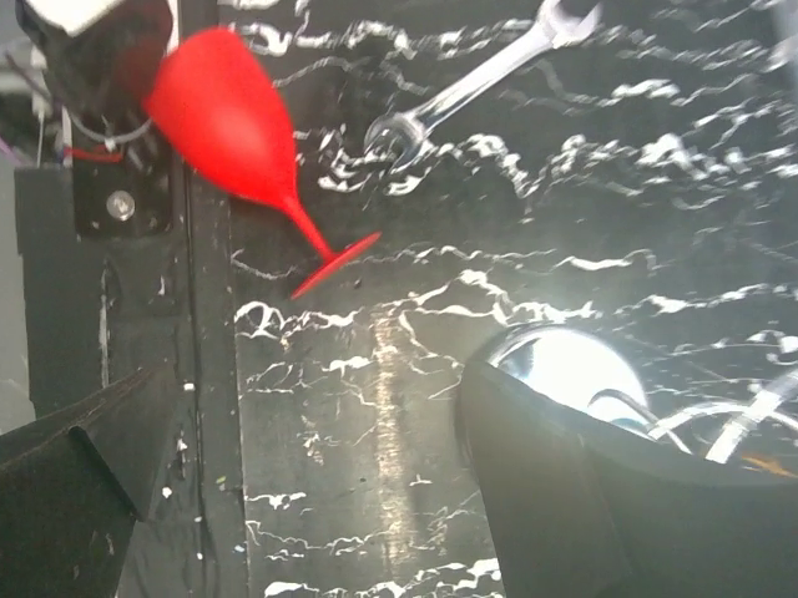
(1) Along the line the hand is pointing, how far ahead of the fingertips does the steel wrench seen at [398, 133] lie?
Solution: 28.4 centimeters
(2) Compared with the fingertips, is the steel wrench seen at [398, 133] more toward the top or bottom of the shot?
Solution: top
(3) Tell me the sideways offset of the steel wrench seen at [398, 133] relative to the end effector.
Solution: 6.9 centimeters right
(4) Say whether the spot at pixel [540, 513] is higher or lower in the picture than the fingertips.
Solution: lower
